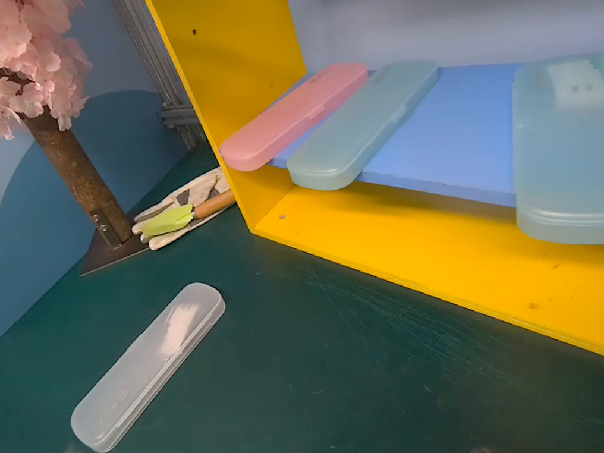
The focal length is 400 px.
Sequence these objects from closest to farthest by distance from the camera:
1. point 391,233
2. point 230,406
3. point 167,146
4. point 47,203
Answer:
point 230,406
point 391,233
point 47,203
point 167,146

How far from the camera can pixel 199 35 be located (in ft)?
1.561

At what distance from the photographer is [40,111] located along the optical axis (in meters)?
0.508

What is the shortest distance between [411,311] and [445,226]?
0.410 feet

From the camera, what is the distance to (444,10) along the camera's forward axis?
1.885 feet

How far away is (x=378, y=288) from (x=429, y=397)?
5.37 inches

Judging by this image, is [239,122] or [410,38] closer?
[239,122]

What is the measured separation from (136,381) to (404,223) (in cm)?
37.7

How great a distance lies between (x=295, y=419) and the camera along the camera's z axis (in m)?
0.376

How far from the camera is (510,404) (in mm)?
343

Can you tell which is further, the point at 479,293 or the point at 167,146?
the point at 167,146

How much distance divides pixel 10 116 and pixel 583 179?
0.617 meters

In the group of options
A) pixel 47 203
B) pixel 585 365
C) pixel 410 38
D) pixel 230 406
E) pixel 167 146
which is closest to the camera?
pixel 585 365

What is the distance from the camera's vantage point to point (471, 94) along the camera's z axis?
44.5 centimetres

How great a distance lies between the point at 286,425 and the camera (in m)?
0.374

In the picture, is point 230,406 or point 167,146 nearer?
point 230,406

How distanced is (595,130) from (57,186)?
750 mm

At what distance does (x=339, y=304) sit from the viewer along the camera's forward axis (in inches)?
18.45

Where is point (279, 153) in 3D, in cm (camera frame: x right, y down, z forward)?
(-2.8, -7.8, 46.5)

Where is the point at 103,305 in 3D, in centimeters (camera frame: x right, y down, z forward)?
(-31.2, 11.5, 59.6)

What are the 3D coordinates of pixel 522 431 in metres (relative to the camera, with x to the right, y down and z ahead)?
(0.174, 0.154, 0.326)

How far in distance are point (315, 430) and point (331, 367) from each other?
6.4cm

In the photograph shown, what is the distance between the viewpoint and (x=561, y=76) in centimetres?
38.5
